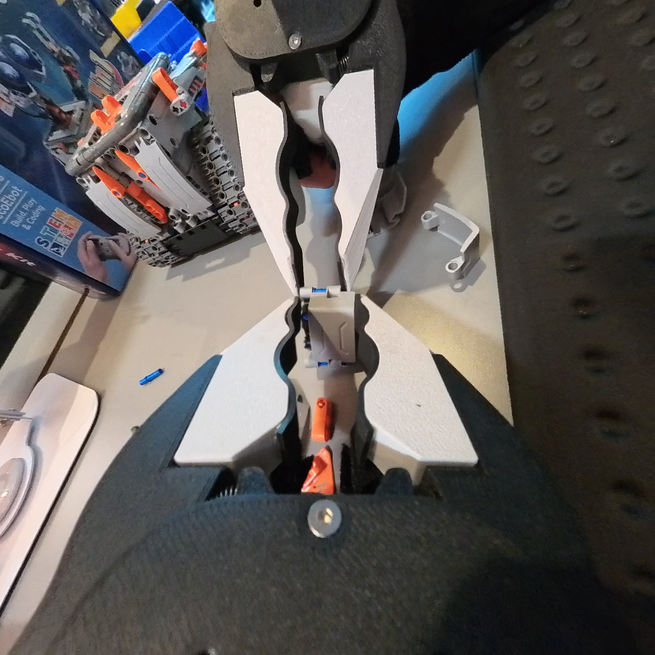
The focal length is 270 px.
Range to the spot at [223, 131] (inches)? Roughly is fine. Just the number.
5
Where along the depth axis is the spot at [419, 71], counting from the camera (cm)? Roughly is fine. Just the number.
19
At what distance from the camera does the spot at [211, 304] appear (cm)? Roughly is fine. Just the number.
25
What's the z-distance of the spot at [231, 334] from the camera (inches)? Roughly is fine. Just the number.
9
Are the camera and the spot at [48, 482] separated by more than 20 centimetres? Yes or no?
yes
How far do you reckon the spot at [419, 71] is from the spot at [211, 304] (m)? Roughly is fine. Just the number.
0.24
